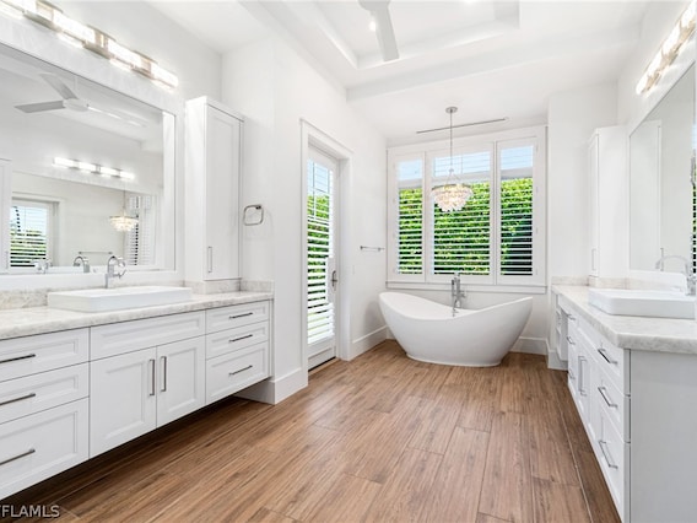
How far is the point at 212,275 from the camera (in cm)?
270

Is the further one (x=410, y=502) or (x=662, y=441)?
(x=410, y=502)

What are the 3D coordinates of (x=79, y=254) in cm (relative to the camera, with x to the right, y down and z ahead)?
(-164, -4, 221)

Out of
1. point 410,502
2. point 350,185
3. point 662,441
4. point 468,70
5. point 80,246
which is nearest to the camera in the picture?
point 662,441

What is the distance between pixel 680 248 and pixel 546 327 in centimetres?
217

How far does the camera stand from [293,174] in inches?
118

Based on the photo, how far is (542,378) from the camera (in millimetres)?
3174

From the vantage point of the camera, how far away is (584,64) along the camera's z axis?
9.77 ft

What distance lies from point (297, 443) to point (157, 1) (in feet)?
10.2

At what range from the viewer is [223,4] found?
247cm

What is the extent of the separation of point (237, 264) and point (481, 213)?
122 inches

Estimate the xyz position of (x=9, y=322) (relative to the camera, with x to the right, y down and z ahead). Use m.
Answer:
(-1.40, 0.25, 1.51)

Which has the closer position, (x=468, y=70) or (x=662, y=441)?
(x=662, y=441)

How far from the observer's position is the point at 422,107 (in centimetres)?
389

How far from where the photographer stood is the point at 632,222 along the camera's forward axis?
9.18ft

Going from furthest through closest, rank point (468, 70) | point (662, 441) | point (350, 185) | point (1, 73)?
point (350, 185), point (468, 70), point (1, 73), point (662, 441)

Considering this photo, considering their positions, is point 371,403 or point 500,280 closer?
point 371,403

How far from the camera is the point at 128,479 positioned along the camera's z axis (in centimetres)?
182

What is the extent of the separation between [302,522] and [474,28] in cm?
367

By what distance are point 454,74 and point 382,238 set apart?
7.18ft

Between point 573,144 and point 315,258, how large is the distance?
2867 millimetres

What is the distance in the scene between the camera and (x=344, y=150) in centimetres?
377

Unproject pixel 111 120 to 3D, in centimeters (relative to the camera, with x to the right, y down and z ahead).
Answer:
(-155, -92, 236)
